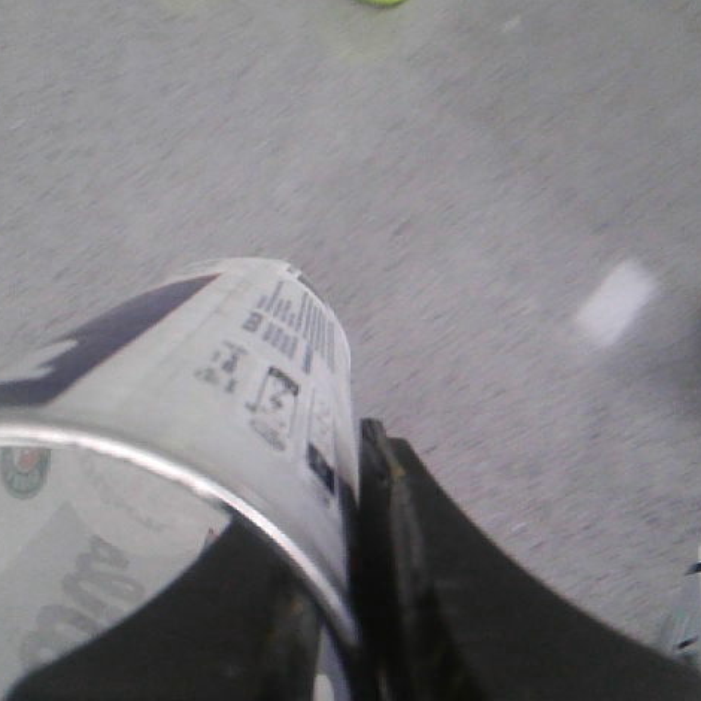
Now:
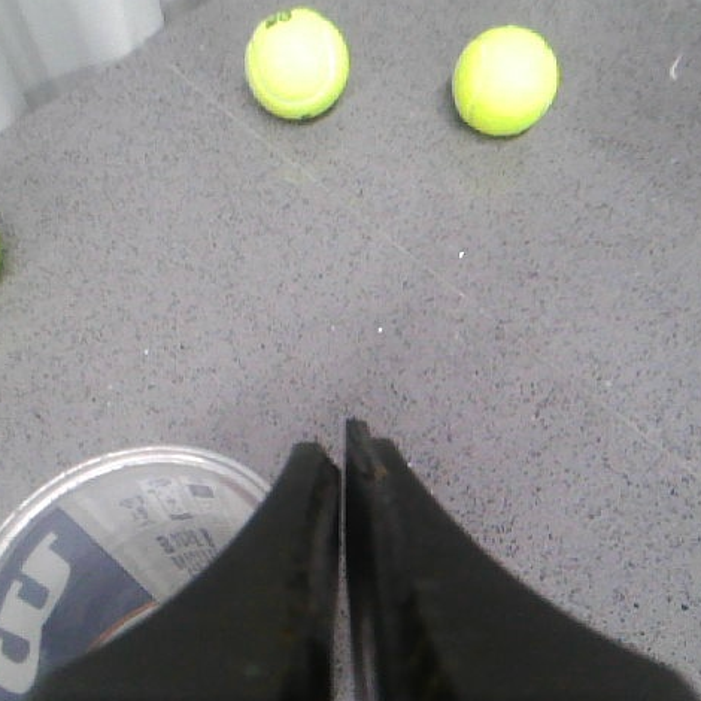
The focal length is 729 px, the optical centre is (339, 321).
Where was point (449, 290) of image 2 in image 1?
[322, 127]
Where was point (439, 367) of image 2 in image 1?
[307, 191]
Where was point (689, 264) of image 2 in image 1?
[522, 142]
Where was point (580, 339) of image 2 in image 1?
[430, 187]
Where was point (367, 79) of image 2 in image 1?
out of view
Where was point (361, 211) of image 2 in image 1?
[244, 40]
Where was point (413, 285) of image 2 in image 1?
[289, 117]
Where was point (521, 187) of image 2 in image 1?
[392, 50]
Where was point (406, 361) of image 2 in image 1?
[277, 181]
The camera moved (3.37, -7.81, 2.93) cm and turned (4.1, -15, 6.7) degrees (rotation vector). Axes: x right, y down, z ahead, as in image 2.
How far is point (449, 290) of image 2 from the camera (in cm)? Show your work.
In image 1: (322, 127)
Lens distortion: small
With the camera's turn undone = (322, 127) rotated by (-4.1, 15, -6.7) degrees = (494, 170)
Parallax in y = 170 - 290 = -120 px
Pixels from centre = 170 - 321 = -151 px
Depth = (focal length · move down - pixels from centre · move ahead) / parallax = (729 · (-7.81) - (-151) · 2.93) / (-120) = (-5693.49 - (-442.43)) / (-120) = -5251.06 / (-120) = 43.8 cm
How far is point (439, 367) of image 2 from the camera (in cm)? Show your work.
In image 1: (307, 191)
Lens distortion: small
With the camera's turn undone = (307, 191) rotated by (-4.1, 15, -6.7) degrees = (487, 236)
Parallax in y = 236 - 367 = -131 px
Pixels from centre = 236 - 321 = -85 px
Depth = (focal length · move down - pixels from centre · move ahead) / parallax = (729 · (-7.81) - (-85) · 2.93) / (-131) = (-5693.49 - (-249.05)) / (-131) = -5444.44 / (-131) = 41.6 cm
